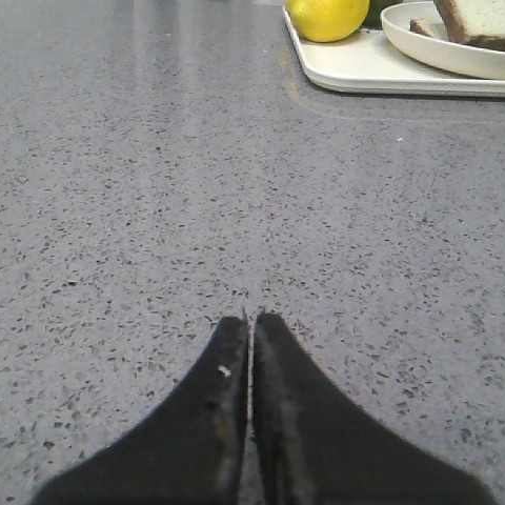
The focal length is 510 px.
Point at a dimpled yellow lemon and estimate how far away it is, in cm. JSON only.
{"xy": [319, 20], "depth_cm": 46.2}
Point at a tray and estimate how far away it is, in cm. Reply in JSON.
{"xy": [361, 63], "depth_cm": 44.0}
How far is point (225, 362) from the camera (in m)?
0.10
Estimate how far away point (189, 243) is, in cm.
22.3
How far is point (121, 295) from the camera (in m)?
0.19
